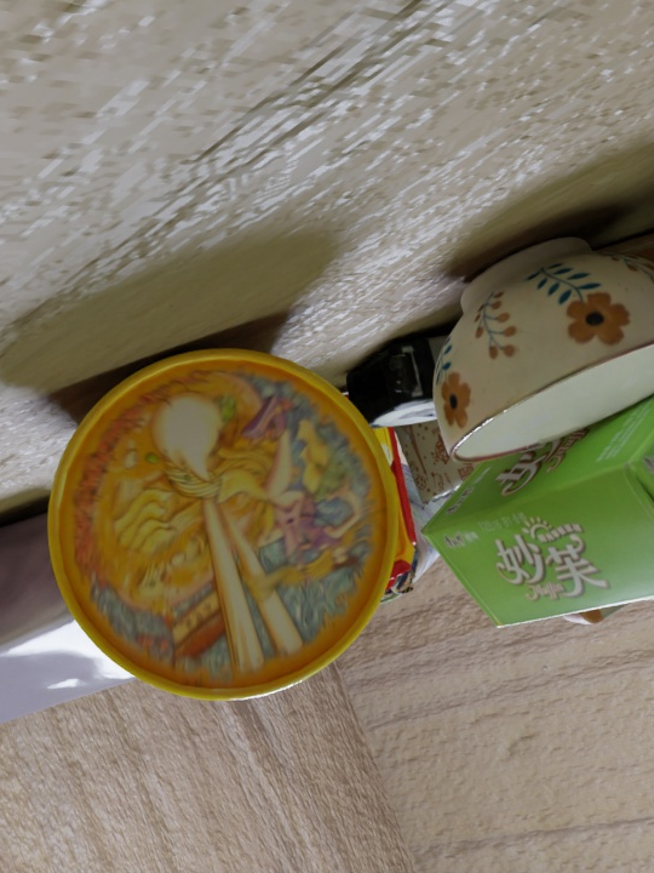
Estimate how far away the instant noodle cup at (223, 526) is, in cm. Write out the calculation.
Edge pixels: (46, 524), (402, 524)
Physical size ≈ 13.6 cm
Size in pixels = 402 − 46 = 356 px
Focal length ≈ 1110 px
Distance from the camera = focal length × physical size / size in pixels = 1110 × 13.6 / 356 = 42.4 cm
